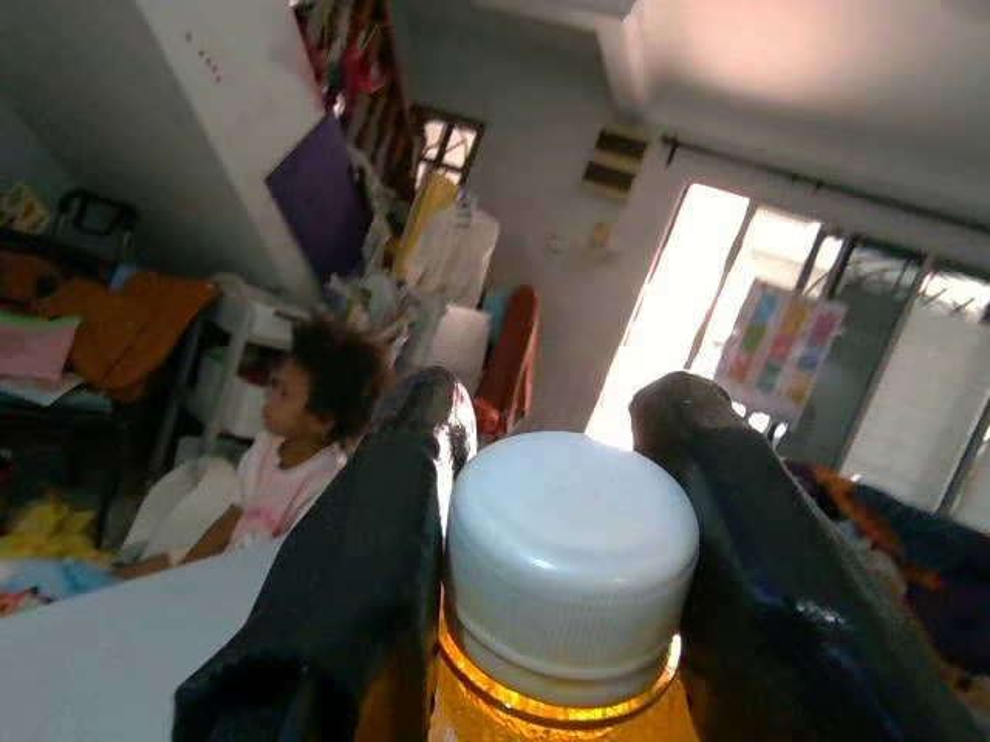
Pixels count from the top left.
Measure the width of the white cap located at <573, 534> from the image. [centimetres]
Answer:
I'd put it at 2.6 cm.
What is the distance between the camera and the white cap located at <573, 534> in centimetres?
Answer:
The depth is 6.5 cm.
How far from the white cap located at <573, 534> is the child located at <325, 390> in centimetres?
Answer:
Estimated: 101.8 cm.
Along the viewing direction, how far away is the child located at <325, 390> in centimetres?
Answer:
Looks like 104.1 cm.
